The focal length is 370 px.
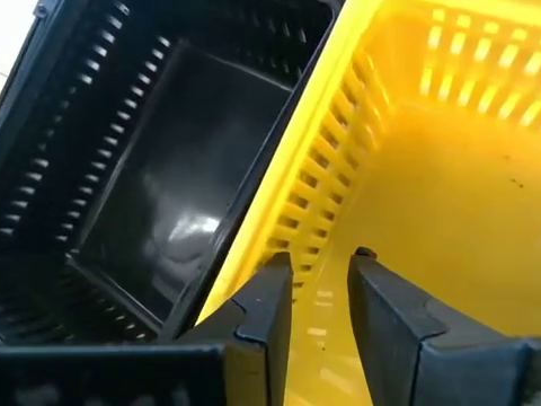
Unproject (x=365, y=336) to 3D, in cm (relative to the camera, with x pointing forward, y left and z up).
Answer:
(8.7, -2.3, -3.2)

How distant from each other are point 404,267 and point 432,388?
0.094 m

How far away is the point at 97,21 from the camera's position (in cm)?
20.5

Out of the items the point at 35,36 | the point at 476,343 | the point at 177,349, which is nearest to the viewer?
the point at 177,349

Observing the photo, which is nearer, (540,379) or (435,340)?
(540,379)

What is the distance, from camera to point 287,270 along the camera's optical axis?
3.55 inches

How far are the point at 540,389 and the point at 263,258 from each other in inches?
3.20

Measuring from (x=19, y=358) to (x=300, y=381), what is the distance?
0.136 meters

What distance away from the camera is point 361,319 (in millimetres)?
90

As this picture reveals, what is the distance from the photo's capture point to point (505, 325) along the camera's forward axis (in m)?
0.128

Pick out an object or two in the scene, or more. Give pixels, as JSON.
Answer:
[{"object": "black basket", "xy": [145, 169]}, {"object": "yellow basket", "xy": [484, 169]}]

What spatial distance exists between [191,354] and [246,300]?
39 millimetres

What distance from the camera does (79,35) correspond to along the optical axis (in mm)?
201

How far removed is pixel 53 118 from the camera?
206mm

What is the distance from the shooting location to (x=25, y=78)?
192 millimetres

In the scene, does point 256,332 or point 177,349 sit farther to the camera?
point 256,332

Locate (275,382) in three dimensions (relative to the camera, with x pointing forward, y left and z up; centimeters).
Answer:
(6.7, -0.1, -3.3)

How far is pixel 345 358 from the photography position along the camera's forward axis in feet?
0.489
